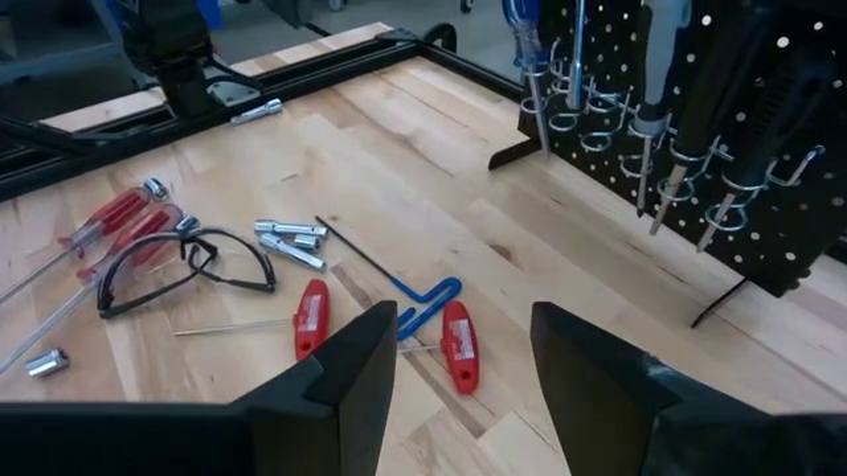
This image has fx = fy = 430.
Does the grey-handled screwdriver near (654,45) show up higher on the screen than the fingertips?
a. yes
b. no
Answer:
a
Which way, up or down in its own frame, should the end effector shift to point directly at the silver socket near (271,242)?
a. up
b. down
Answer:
b
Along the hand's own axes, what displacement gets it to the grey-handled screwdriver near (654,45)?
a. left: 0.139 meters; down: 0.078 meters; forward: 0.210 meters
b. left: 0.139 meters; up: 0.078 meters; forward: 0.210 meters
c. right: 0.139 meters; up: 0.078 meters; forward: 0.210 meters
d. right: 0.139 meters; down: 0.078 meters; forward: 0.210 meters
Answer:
c
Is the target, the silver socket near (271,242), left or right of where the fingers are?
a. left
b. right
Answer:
a
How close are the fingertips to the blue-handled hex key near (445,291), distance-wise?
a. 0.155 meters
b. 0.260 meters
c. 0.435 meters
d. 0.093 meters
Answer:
b
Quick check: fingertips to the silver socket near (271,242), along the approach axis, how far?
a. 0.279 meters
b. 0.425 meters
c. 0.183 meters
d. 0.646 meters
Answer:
a
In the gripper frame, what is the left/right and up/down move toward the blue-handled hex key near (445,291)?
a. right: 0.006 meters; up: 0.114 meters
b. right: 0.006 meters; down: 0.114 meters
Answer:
b
